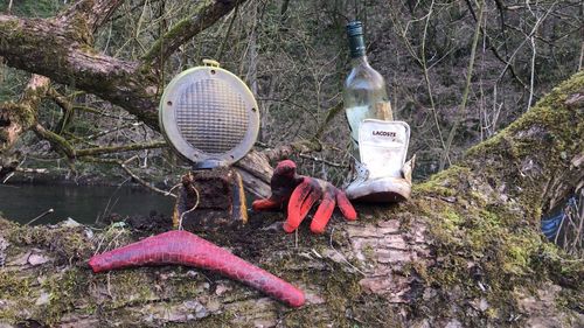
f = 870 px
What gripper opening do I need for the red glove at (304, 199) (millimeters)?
98 mm

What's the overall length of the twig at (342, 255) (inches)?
3.5 in

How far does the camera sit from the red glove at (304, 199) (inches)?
60.3 in

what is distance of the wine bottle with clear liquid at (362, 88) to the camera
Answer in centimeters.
181.8 cm

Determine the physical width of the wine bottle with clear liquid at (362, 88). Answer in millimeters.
86 mm

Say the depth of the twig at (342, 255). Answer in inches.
58.8 in

